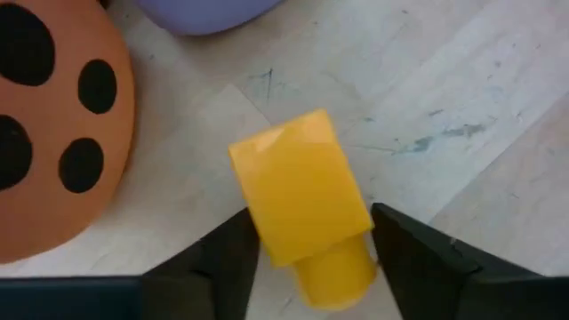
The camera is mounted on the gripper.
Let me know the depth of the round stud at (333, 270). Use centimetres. Estimated at 8.9 centimetres.
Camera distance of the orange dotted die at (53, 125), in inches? That's 3.1 inches.
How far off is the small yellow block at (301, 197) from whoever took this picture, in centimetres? I'd estimate 8.3 centimetres.
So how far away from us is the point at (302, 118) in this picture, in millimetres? The camera is 85 millimetres from the point at (302, 118).
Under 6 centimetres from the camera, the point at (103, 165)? no
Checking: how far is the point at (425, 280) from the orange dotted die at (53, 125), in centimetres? Best guess: 10.6 centimetres.
